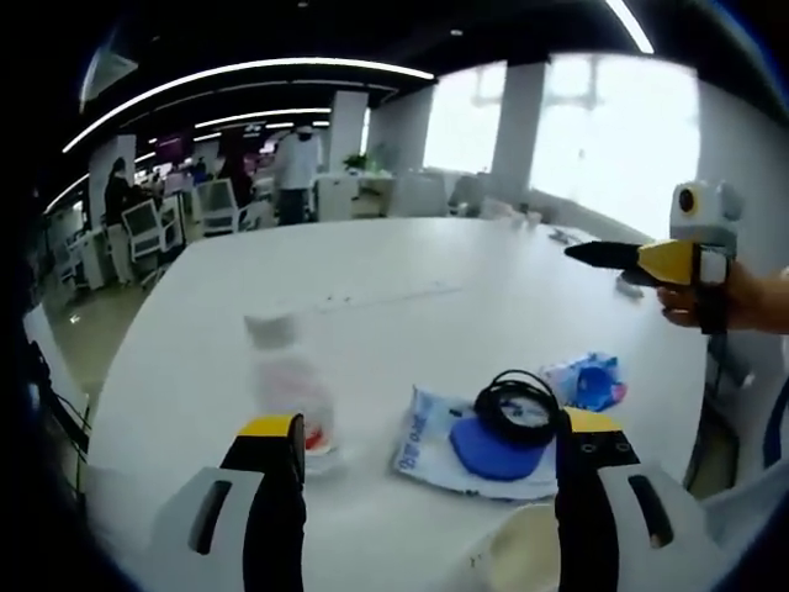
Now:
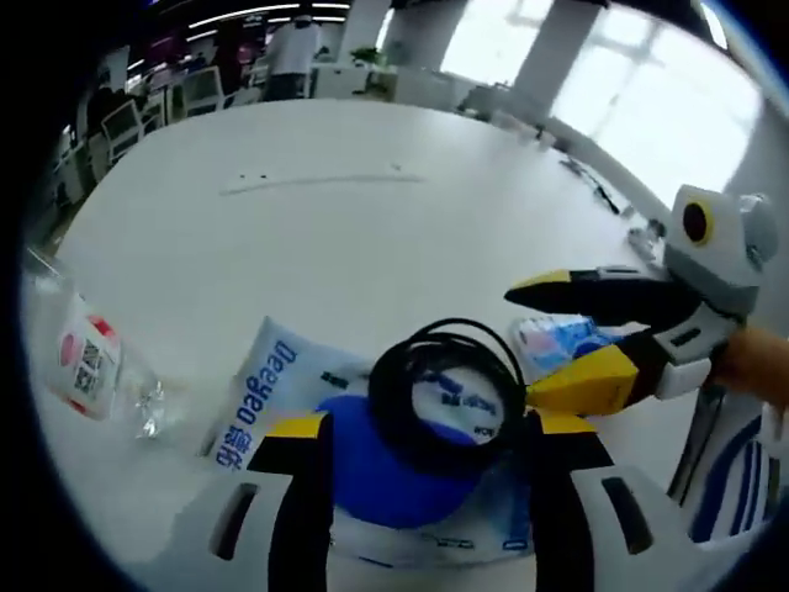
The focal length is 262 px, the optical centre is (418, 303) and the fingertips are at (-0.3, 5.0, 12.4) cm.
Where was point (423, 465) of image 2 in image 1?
[514, 444]
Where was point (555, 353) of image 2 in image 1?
[570, 377]
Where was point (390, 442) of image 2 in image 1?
[494, 436]
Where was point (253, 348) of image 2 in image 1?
[412, 400]
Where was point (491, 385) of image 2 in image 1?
[537, 402]
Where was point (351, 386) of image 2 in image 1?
[464, 414]
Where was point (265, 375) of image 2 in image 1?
[421, 414]
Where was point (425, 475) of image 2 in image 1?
[517, 449]
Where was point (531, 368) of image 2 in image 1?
[556, 389]
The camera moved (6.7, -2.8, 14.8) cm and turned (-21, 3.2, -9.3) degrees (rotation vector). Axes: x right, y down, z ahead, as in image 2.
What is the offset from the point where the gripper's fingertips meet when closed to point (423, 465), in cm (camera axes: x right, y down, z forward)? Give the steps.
In image 1: (514, 444)
Lens distortion: too large to triangulate
Depth ≈ 13.3 cm
Right of the camera ≈ 0.3 cm
Down from the camera ≈ 9.5 cm
Offset = (right, down, depth) − fingertips = (0.3, 9.5, 13.3) − (-0.3, 5.0, 12.4) = (0.6, 4.5, 0.9) cm
Between the fingers? no
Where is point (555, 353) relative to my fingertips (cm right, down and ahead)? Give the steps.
In image 1: (570, 377)
Lens distortion: too large to triangulate
Depth ≈ 20.9 cm
Right of the camera ≈ 12.2 cm
Down from the camera ≈ 4.5 cm
Offset = (right, down, depth) − fingertips = (12.2, 4.5, 20.9) − (-0.3, 5.0, 12.4) = (12.5, -0.5, 8.5) cm
Between the fingers? no
